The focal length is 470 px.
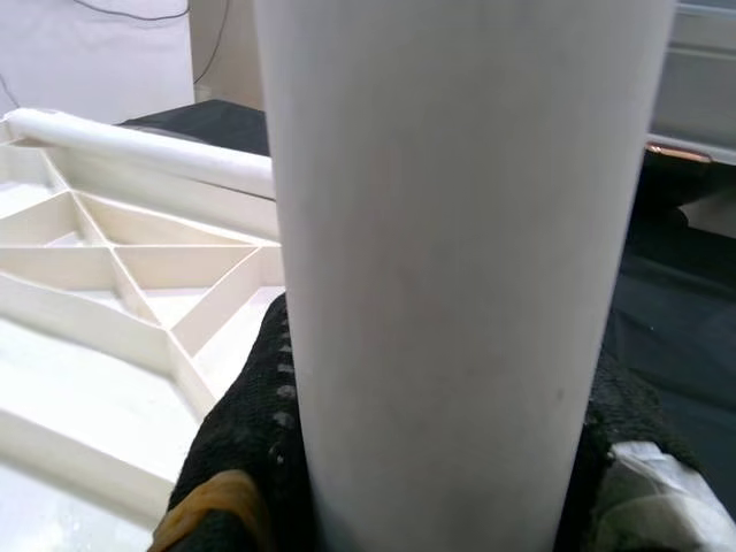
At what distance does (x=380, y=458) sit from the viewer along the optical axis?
54 millimetres

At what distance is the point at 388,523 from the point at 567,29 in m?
0.06

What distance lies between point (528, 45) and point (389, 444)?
0.05 meters

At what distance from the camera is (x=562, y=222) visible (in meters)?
0.06

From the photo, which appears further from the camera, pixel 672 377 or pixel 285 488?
pixel 672 377

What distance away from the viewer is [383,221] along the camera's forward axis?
5.5 cm

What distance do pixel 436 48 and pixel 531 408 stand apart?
4.1 cm

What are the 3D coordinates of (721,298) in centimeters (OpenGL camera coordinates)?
(29.5, -2.2, -38.7)

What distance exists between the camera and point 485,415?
53 millimetres

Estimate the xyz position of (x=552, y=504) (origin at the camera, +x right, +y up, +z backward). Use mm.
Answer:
(23, -29, -58)

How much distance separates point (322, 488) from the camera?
2.31 inches

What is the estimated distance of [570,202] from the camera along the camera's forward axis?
0.06 meters

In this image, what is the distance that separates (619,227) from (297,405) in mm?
48

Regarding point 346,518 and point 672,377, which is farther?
point 672,377

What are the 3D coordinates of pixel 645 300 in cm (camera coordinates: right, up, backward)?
(21.8, -2.3, -36.4)

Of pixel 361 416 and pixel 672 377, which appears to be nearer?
pixel 361 416

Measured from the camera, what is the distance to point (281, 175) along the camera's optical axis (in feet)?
0.20

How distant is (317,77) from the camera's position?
0.05 m

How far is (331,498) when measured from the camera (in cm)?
5.8

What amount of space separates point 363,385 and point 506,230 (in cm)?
2.5
